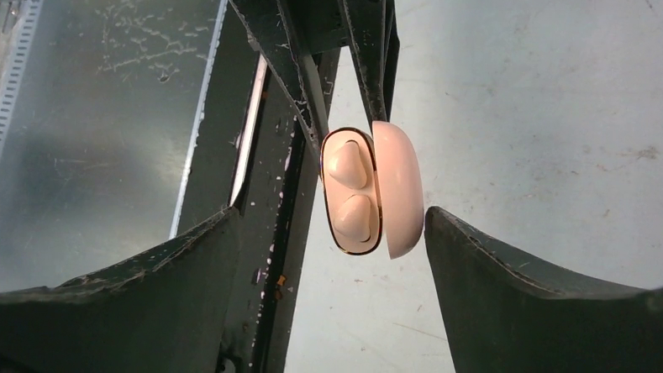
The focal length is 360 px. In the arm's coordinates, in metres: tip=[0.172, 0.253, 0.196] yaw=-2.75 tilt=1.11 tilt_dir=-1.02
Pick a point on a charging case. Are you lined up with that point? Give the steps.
Charging case: pixel (363, 198)
Where the gripper would land if it went straight down: (331, 215)
Offset right in the image ≈ 0.015 m
Offset up in the image ≈ 0.006 m
Image right, in the arm's axes = (cos(yaw), sin(yaw)) = (cos(-2.75), sin(-2.75)) = (-0.924, -0.382)
Image up, in the arm's axes = (-sin(yaw), cos(yaw)) = (0.382, -0.924)
Move = offset right × image right + offset up × image up = 0.015 × (-0.924, -0.382) + 0.006 × (0.382, -0.924) = (-0.012, -0.011) m
Goal = tip + move = (0.172, 0.253) + (-0.012, -0.011) = (0.160, 0.242) m
Length of the move = √((-0.012)² + (-0.011)²) = 0.016 m
Lined up (within 0.02 m)? 0.016 < 0.02, so yes
